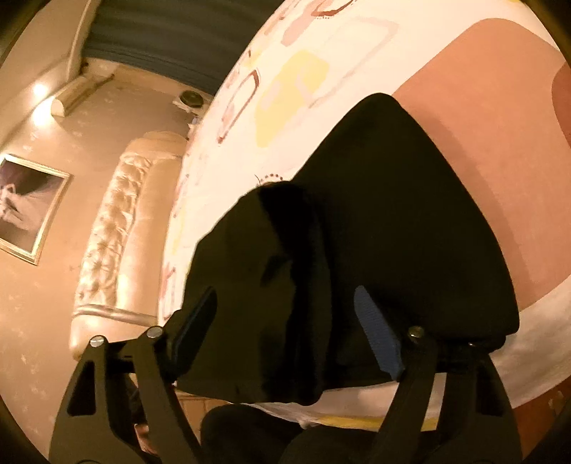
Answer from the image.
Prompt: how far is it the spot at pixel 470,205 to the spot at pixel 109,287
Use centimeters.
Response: 140.6 cm.

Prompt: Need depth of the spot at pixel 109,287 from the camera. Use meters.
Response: 0.909 m.

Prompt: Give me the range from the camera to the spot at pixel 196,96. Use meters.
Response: 2.243 m.

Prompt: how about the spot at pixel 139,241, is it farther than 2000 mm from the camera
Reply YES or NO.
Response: NO.

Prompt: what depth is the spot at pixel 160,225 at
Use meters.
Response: 1.226 m.

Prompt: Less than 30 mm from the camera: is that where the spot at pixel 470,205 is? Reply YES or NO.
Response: NO.

